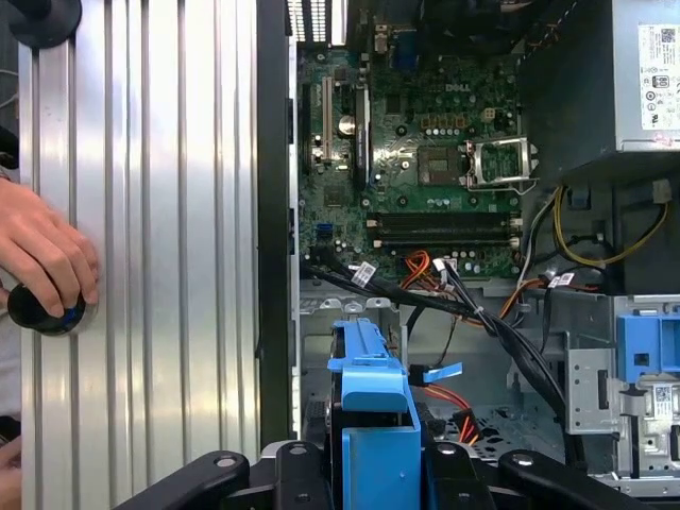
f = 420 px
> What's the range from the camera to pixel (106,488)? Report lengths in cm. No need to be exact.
45
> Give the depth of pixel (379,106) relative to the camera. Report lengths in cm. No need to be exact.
45
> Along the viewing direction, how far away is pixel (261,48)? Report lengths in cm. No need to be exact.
28
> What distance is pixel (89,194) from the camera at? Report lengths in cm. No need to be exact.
45
